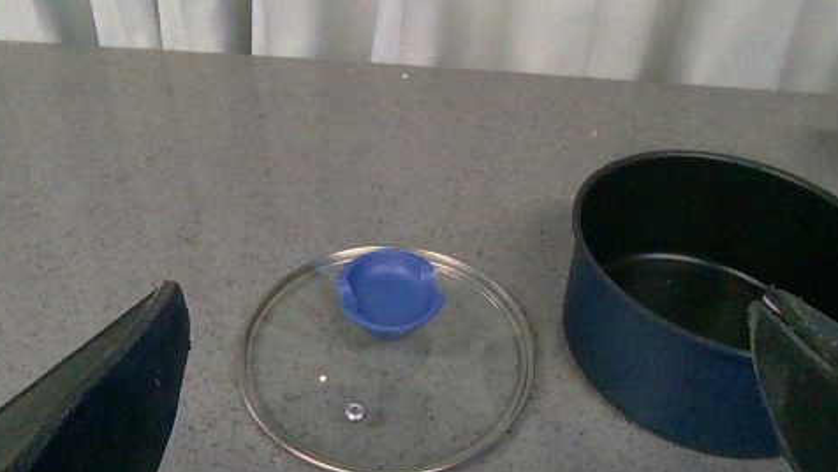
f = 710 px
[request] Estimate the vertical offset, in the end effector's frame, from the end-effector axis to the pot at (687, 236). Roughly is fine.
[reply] down by 21 cm
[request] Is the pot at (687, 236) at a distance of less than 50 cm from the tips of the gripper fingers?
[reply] yes
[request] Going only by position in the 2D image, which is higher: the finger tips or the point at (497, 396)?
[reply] the finger tips
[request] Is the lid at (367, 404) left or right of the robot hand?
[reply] left
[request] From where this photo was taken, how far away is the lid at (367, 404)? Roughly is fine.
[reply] 38 cm
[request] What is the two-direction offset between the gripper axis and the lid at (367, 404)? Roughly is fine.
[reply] left by 3 cm / down by 23 cm
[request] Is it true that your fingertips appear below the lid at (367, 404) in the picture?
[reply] no
